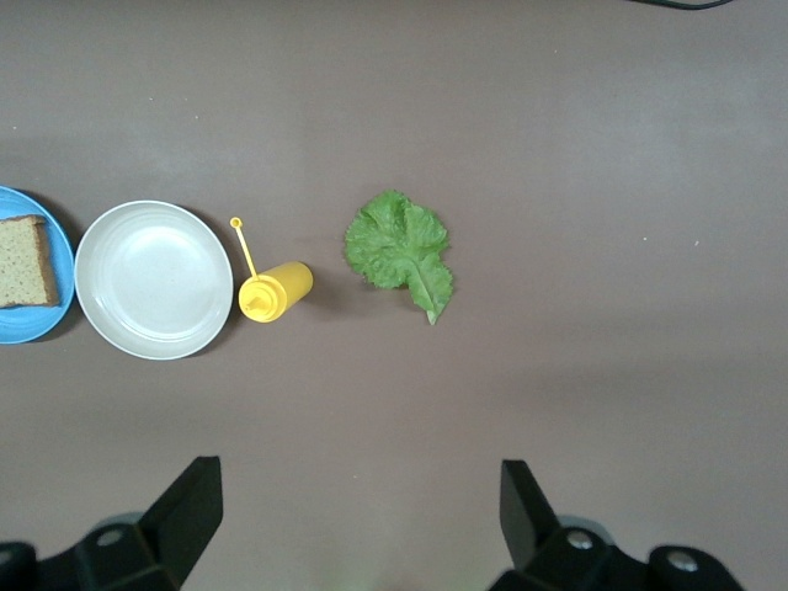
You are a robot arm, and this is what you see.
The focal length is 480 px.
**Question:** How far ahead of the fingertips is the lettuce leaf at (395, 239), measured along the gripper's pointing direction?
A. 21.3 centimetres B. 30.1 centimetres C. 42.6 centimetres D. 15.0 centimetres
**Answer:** C. 42.6 centimetres

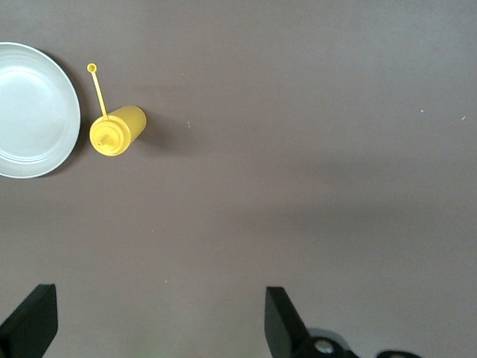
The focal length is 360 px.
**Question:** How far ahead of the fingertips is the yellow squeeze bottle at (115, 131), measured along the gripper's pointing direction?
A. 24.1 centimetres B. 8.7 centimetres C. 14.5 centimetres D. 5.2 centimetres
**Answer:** A. 24.1 centimetres

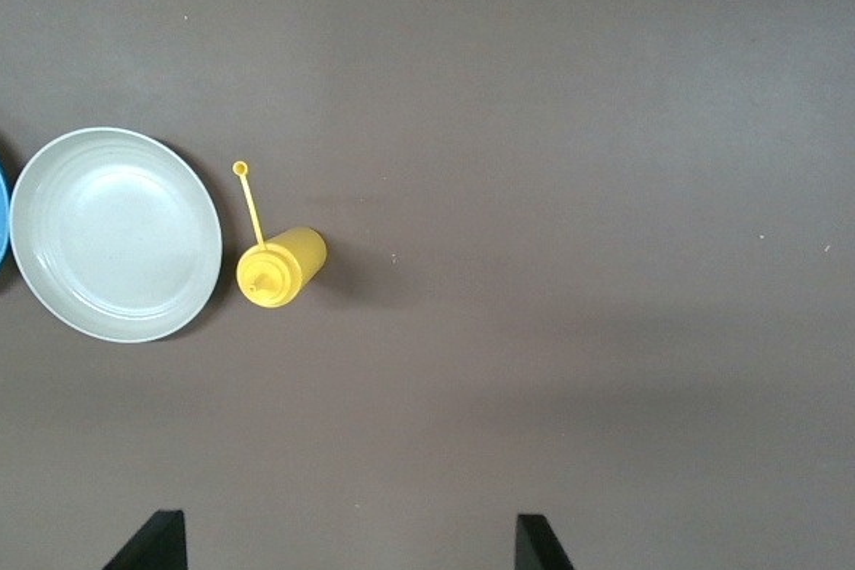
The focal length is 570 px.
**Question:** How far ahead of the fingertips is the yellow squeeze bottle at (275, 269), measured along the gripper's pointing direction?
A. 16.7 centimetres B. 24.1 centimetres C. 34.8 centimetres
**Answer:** B. 24.1 centimetres

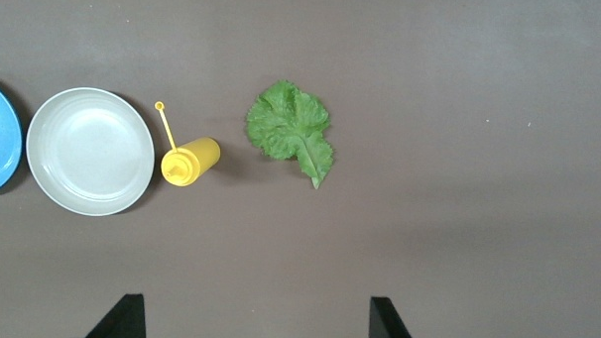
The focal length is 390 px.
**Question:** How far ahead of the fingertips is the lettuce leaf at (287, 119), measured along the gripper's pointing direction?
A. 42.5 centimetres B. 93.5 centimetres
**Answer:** A. 42.5 centimetres

